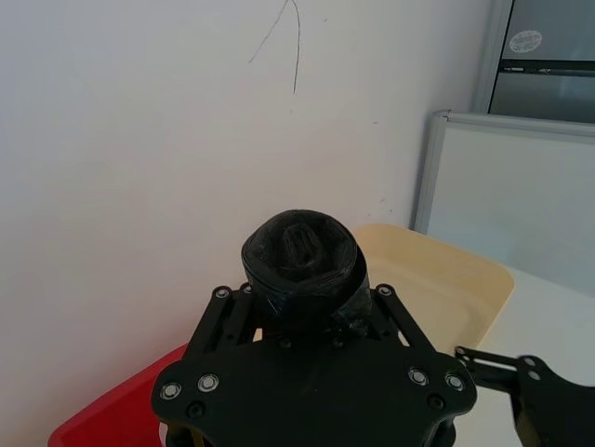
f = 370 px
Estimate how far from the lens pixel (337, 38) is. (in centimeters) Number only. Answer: 51.4
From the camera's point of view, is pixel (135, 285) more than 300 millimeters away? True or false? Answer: true
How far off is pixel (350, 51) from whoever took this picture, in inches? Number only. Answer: 21.4
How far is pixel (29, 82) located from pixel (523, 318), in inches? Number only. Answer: 26.3
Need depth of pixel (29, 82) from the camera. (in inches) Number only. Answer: 11.1
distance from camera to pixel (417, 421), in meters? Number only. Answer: 0.090
